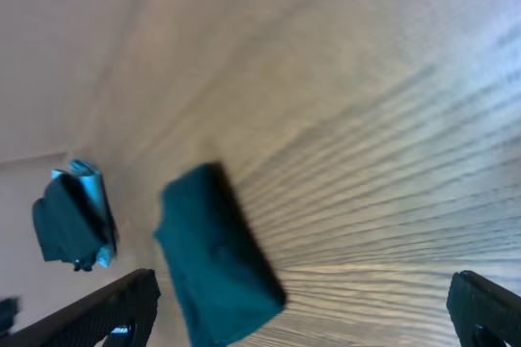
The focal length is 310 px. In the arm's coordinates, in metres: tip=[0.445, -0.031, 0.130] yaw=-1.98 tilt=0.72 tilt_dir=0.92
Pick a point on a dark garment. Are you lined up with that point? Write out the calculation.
Dark garment: pixel (232, 298)
Spot straight below the gripper: (445, 183)
Offset right in the picture: about -0.189 m
Offset up in the picture: about -0.160 m
Picture right, in the arm's axes = (cos(yaw), sin(yaw)) = (cos(-1.98), sin(-1.98)) = (-0.398, -0.917)
Picture up, in the arm's axes = (-sin(yaw), cos(yaw)) = (0.917, -0.398)
Move = offset right * picture right + offset up * picture up = -0.189 * (-0.398, -0.917) + (-0.160) * (0.917, -0.398) = (-0.071, 0.237) m
New position = tip + move = (0.445, -0.031) + (-0.071, 0.237) = (0.374, 0.206) m
Length of the move = sqrt((-0.071)^2 + 0.237^2) = 0.247 m
Lined up (within 0.02 m)? 0.247 >= 0.02, so no
